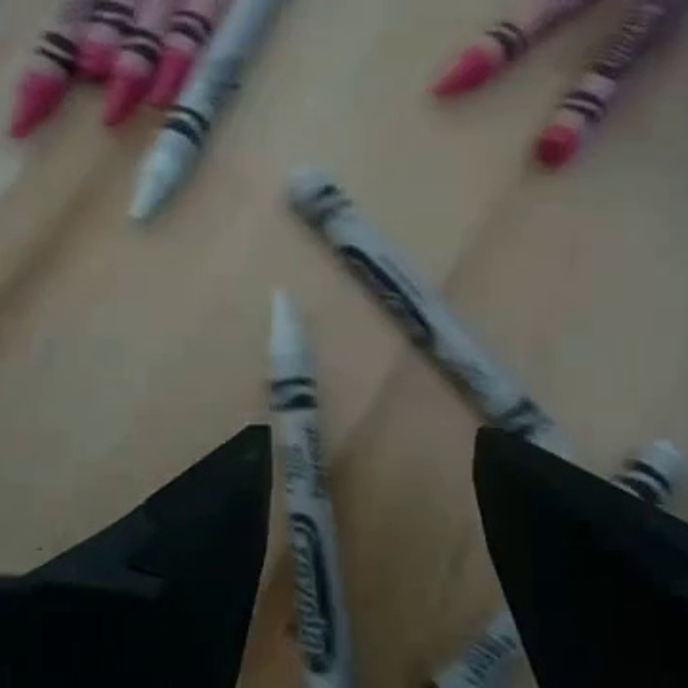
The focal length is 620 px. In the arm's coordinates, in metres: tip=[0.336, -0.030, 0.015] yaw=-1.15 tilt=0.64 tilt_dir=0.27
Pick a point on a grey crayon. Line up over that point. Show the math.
Grey crayon: pixel (302, 516)
Going straight down, the gripper lands at: (360, 467)
Error right in the image: about -0.012 m
Error up in the image: about -0.009 m
Image right, in the arm's axes = (cos(yaw), sin(yaw)) = (cos(-1.15), sin(-1.15)) = (0.408, -0.913)
Image up, in the arm's axes = (-sin(yaw), cos(yaw)) = (0.913, 0.408)
Move = error right * image right + error up * image up = -0.012 * (0.408, -0.913) + (-0.009) * (0.913, 0.408) = (-0.013, 0.007) m
Target = tip + move = (0.336, -0.030) + (-0.013, 0.007) = (0.323, -0.023) m
Distance to move = sqrt((-0.013)^2 + 0.007^2) = 0.015 m
Lined up before moving (within 0.02 m)? 0.015 < 0.02, so yes
